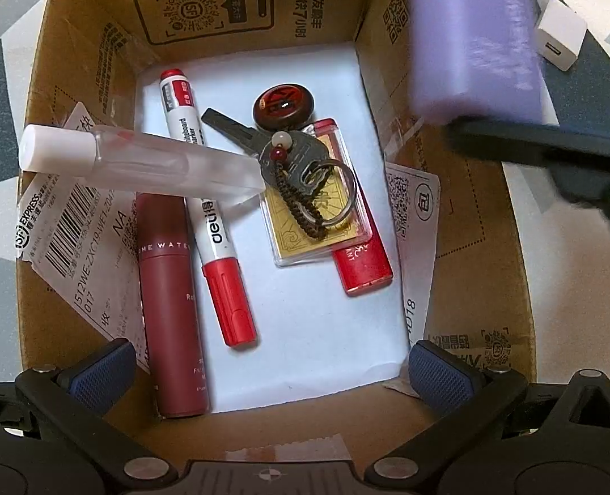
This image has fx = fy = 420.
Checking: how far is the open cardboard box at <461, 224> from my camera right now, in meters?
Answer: Looks like 0.151m.
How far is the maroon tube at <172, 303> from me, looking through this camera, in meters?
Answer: The depth is 0.188m.
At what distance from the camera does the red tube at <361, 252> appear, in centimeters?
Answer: Maybe 20.3cm.
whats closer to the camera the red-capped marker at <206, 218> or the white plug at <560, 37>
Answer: The red-capped marker is closer.
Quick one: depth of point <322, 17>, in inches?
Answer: Depth: 8.2in.
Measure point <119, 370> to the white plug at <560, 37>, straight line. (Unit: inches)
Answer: 13.1in or so.
